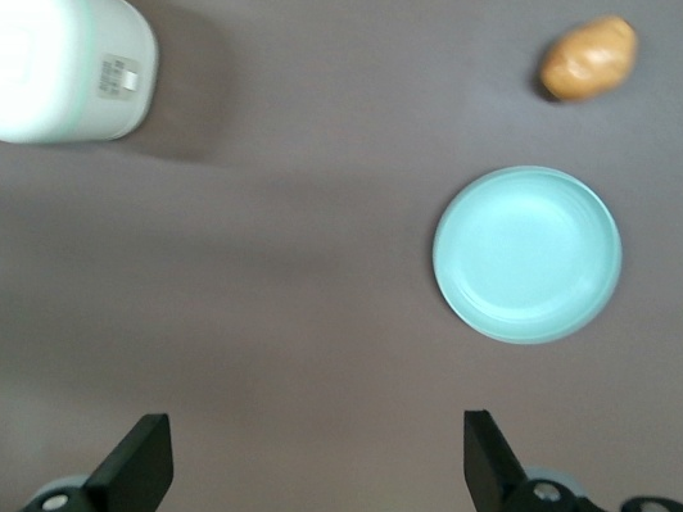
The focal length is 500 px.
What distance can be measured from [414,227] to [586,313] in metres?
0.218

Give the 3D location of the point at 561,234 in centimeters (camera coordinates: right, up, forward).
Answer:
(24.7, 2.5, 54.7)

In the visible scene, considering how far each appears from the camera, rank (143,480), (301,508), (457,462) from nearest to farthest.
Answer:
(143,480) < (457,462) < (301,508)

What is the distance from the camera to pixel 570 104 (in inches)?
20.53

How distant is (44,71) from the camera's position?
1.389 feet

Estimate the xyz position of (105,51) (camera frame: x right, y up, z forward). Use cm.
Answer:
(-22.4, 19.5, 46.6)

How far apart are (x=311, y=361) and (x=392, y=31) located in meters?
0.406

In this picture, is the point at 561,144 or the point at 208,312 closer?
the point at 561,144

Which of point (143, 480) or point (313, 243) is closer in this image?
point (143, 480)

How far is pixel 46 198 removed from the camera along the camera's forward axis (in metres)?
0.640

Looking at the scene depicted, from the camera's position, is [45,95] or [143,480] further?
[45,95]

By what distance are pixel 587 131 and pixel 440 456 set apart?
43.4cm

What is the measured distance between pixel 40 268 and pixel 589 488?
76.8 centimetres

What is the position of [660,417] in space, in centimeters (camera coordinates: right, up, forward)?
(38.4, -19.5, 58.9)

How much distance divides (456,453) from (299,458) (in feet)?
0.680

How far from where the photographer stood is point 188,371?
0.669 meters

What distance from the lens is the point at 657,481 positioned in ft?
1.998

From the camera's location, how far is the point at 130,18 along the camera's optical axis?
504mm

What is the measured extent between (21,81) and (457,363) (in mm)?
539

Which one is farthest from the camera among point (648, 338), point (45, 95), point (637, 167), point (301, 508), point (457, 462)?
point (301, 508)

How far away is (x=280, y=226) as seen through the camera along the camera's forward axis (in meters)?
0.603

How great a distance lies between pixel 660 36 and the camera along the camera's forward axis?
0.492m

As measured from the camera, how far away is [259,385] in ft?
2.156
